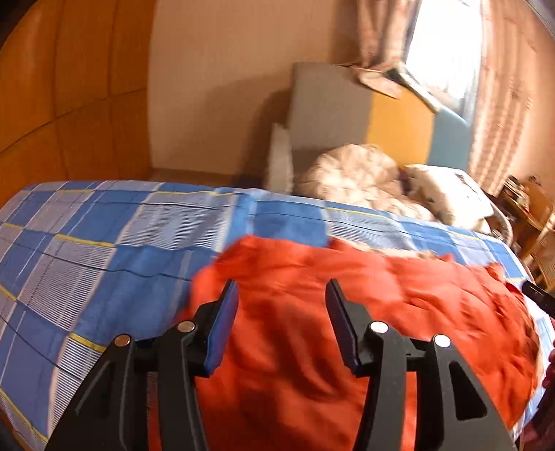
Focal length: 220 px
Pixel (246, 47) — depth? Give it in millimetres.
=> 984 mm.
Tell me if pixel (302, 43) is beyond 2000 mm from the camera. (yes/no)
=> No.
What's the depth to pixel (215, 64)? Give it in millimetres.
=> 1044 mm.
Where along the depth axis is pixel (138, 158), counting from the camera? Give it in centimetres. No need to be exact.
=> 124 cm.
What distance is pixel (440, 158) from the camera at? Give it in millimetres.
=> 974 mm.
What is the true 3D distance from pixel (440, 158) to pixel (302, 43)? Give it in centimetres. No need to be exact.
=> 100 cm.
